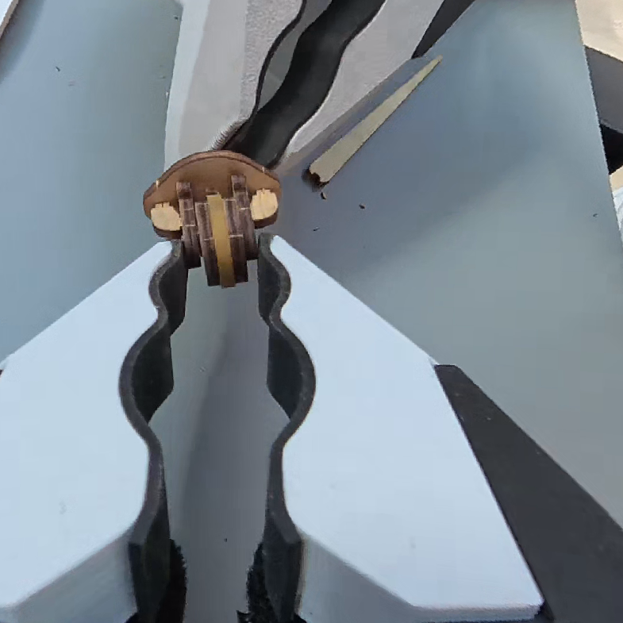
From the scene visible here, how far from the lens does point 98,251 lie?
0.587 feet

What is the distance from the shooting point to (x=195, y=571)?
16.1 centimetres

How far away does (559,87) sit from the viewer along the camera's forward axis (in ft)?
1.08

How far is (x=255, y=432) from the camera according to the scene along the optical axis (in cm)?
18.3

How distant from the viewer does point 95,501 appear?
0.236 ft

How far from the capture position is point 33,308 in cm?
16.3

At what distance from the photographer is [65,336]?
9.7cm

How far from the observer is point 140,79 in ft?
0.69
